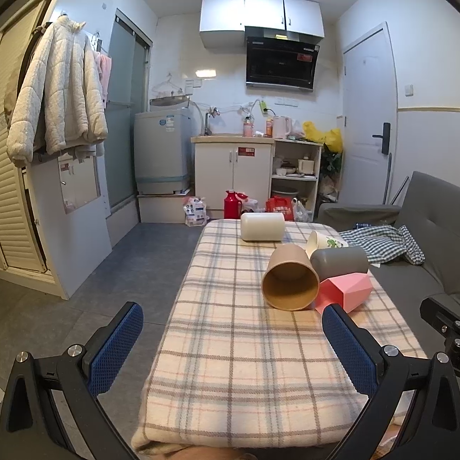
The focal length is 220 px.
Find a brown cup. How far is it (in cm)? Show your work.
Location: (292, 278)
Edge pixels: (266, 269), (319, 288)
Span in the image = √((319 − 266)² + (288 − 269)²) = 56 px
Physical span ≈ 8.9 cm
Distance from the camera = focal length × physical span ÷ span in the image = 220 × 8.9 ÷ 56 = 35.0 cm
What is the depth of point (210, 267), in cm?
42.6
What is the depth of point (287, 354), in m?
0.247
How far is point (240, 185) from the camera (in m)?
1.952
